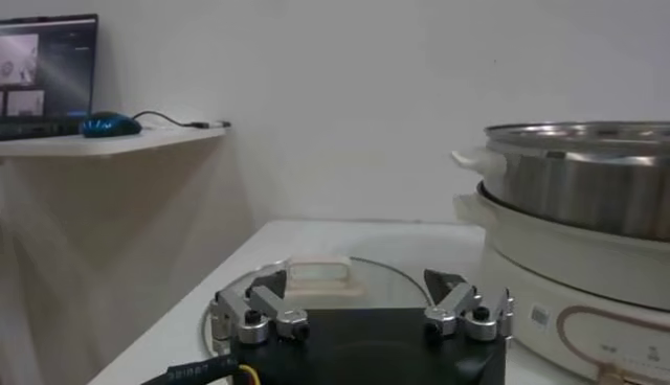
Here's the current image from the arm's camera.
is the spot at [121, 18] closer than 300 mm to the camera Nope
What's the camera's distance to the spot at [142, 254]? Measure in millimeters. Roughly is fine. Answer in a sentence. Seen from the camera, the spot at [142, 254] lies at a depth of 869 mm.
How far off is the spot at [70, 320] from the spot at [121, 18]? Measure in millimeters. Roughly is fine. Answer in a sentence. As the crow flies, the spot at [121, 18] to the spot at [70, 320] is 820 mm.
Kindly provide the distance between the spot at [142, 254] and the spot at [142, 104]. Measure in millimeters. Roughly is fine. Answer in a sentence. A straight line from the spot at [142, 254] to the spot at [142, 104] would be 374 mm long.
Looking at this photo, what's the depth of the spot at [159, 159]? Measure in millimeters. Roughly is fine. Answer in a sentence. The spot at [159, 159] appears at a camera distance of 801 mm.
How far does the camera sit from the spot at [142, 104]? Measure in millimeters. Roughly is fine. Answer in a sentence. In camera coordinates, the spot at [142, 104] has a depth of 779 mm.
